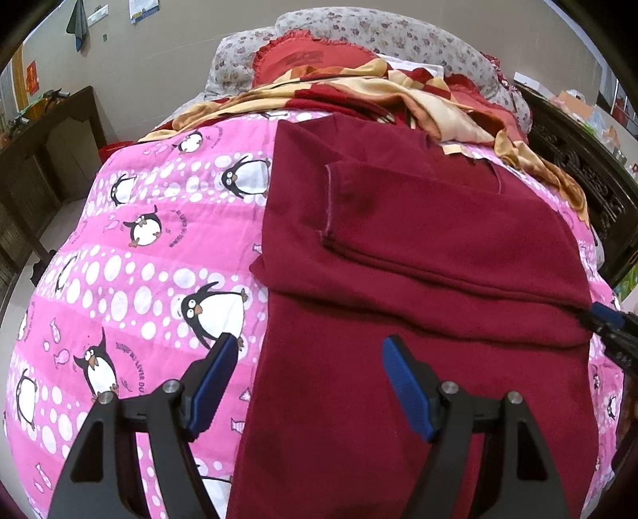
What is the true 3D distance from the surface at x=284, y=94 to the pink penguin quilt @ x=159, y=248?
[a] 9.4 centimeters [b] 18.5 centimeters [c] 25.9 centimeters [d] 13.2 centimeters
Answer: c
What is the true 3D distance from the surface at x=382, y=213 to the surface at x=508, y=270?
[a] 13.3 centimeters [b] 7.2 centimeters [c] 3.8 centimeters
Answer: a
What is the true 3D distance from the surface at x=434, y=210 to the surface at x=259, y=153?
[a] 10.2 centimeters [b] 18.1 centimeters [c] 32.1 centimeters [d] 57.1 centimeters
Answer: b
